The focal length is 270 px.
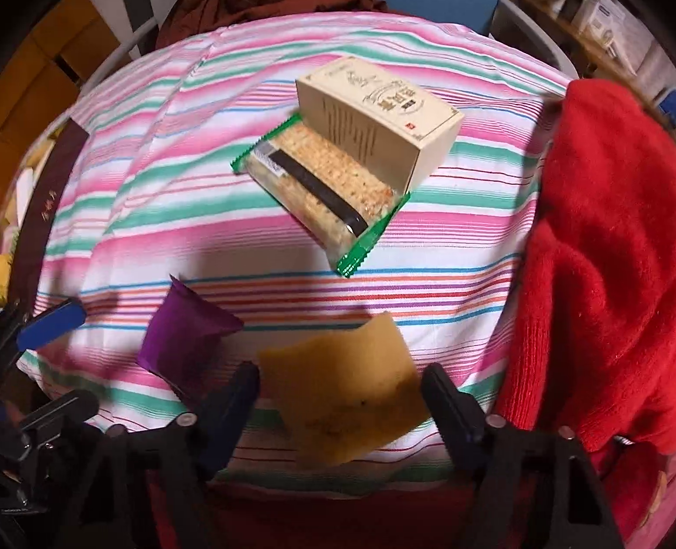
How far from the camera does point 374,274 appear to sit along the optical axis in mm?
153

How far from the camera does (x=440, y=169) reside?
0.17 metres

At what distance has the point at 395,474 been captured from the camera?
11.8cm

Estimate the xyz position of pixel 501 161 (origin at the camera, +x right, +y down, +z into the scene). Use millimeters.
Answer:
(130, -93, 172)

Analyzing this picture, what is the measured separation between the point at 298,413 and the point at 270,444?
51mm

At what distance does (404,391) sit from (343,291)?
6.6 cm

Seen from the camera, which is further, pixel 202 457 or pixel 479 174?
pixel 479 174

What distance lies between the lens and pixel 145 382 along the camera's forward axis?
138 mm

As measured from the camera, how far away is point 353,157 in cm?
16.0

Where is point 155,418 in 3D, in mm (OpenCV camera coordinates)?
(-126, 96, 132)

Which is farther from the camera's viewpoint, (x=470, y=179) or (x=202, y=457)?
(x=470, y=179)

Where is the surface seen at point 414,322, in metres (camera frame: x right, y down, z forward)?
(0.043, 0.026, 0.144)

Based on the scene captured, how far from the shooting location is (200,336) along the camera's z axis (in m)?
0.12

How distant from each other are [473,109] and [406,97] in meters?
0.10

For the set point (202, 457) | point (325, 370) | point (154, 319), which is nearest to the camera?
point (202, 457)

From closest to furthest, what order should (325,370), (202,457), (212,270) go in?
1. (202,457)
2. (325,370)
3. (212,270)

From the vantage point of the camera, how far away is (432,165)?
15.5cm

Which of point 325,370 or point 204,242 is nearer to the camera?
point 325,370

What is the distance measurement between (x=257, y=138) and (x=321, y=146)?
0.06 m

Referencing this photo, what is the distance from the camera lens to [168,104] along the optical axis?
0.20 m

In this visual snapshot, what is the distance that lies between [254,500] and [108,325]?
164 millimetres

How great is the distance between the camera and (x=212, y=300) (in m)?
0.15

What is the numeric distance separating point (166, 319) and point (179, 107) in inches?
8.57
